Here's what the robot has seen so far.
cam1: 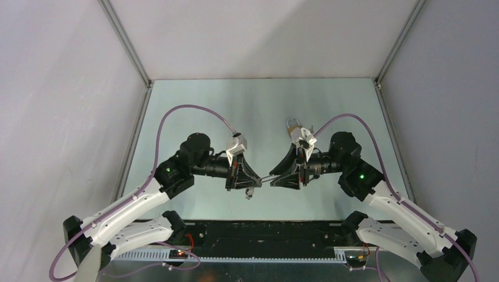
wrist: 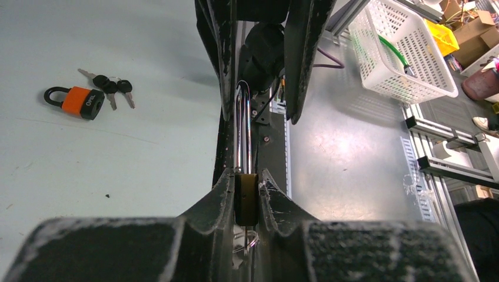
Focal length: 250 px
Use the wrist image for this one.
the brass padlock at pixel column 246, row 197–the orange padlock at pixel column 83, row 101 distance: 36 centimeters.
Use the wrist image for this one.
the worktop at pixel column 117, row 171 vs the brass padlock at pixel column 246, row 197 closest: The brass padlock.
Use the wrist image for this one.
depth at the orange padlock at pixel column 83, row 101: 37 centimeters.
